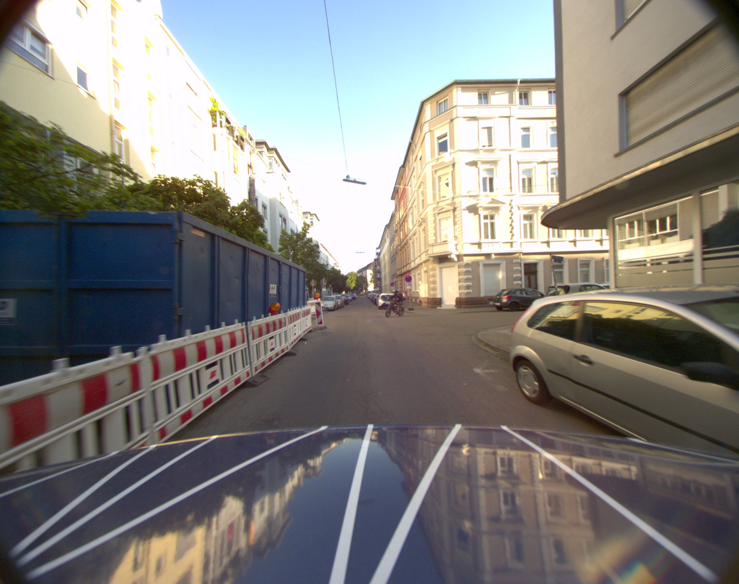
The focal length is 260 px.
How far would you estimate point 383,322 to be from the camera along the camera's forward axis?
13.4 meters

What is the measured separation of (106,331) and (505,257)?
2159cm

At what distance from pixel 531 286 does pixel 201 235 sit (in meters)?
22.4

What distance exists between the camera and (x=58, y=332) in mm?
2917

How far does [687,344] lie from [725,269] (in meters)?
4.45

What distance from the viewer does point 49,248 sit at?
284 centimetres

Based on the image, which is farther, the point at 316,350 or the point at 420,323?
the point at 420,323

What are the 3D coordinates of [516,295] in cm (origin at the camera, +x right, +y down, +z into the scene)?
(910, 5, 1620)

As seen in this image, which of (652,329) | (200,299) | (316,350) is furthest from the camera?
(316,350)

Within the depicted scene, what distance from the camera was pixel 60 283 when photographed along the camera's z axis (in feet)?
9.55

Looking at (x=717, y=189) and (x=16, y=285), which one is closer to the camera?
(x=16, y=285)

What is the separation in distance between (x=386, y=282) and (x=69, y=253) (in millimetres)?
63948

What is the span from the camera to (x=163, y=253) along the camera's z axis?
293 centimetres

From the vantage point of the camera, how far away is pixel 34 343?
2911mm

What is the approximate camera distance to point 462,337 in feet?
29.2

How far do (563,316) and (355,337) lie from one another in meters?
7.22

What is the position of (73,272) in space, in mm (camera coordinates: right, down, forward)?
(-3357, -253, 2925)

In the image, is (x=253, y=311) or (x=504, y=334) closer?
(x=253, y=311)

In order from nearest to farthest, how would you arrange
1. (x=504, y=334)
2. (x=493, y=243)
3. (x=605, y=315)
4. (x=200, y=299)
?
(x=605, y=315) → (x=200, y=299) → (x=504, y=334) → (x=493, y=243)

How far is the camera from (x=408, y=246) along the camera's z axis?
3300cm

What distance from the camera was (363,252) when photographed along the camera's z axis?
1432 inches

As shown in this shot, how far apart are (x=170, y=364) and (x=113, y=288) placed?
1094mm

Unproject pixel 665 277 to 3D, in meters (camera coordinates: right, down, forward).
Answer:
(5.71, -0.33, 5.02)
